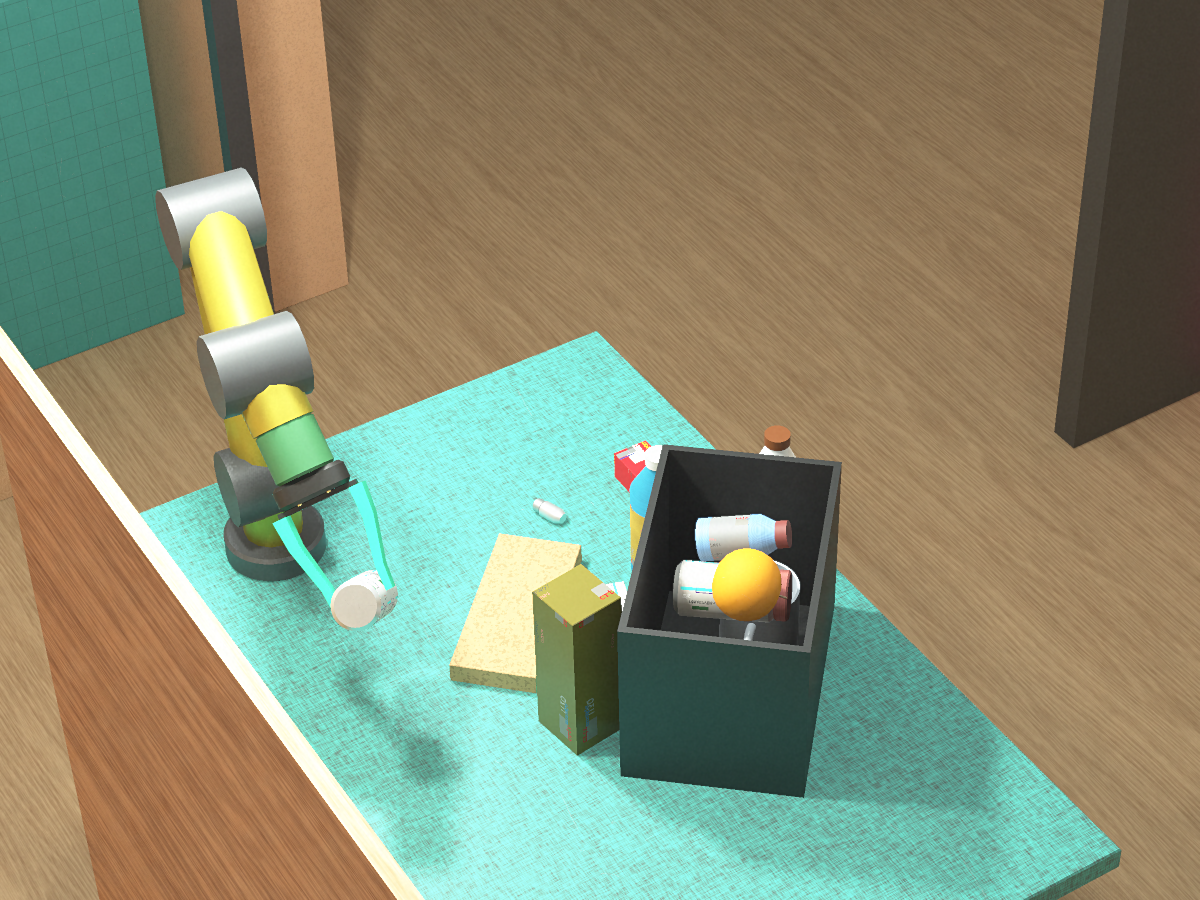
The can seen at [362, 601] lies at roughly 2.83m from the camera.
Seen from the camera, the plug seen at [549, 511] lies at a depth of 3.28m.
The box seen at [577, 658] lies at roughly 2.90m from the camera.
Looking through the camera, the bottle seen at [740, 535] is about 2.96m away.
The depth at the point at [50, 376] is 4.89m.
Looking through the camera, the point at [1086, 733] is about 4.18m away.
